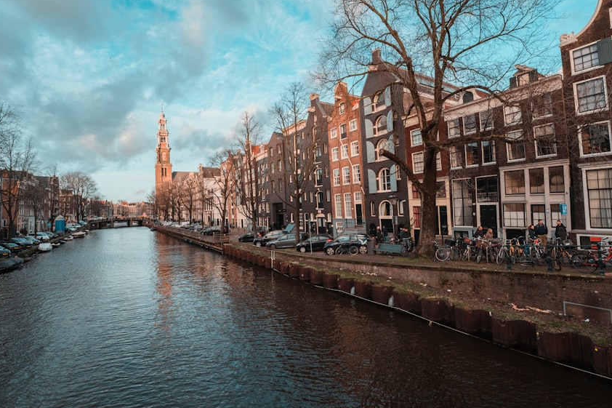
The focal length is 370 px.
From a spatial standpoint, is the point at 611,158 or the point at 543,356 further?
the point at 611,158

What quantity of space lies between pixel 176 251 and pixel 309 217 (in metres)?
18.9

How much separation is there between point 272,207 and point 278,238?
2522cm

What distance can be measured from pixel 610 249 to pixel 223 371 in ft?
47.8

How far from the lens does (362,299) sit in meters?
20.7

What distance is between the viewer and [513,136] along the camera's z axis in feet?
90.7

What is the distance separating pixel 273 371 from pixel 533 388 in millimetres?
7480

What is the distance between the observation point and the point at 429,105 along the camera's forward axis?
98.2ft

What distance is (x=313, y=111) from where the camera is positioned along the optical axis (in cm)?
5084

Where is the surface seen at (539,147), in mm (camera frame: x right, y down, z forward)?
(15205, -3741, 25174)

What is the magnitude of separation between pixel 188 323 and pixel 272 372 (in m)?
6.84

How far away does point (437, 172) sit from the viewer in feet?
109

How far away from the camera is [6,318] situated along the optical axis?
1849 cm

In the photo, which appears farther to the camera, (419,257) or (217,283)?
(217,283)

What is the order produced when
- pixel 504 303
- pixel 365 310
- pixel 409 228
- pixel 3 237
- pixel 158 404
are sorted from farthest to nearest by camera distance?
pixel 3 237
pixel 409 228
pixel 365 310
pixel 504 303
pixel 158 404

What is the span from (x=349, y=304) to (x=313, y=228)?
32890 mm

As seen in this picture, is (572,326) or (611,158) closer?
(572,326)

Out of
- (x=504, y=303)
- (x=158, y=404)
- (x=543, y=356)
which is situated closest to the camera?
(x=158, y=404)

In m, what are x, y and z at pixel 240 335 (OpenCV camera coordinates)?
(-2.74, 5.48, 15.69)

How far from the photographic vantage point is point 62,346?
47.9ft

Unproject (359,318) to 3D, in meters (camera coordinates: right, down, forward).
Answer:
(2.42, 5.23, 17.46)

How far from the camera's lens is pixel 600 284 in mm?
13085

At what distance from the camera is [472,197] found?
30238mm
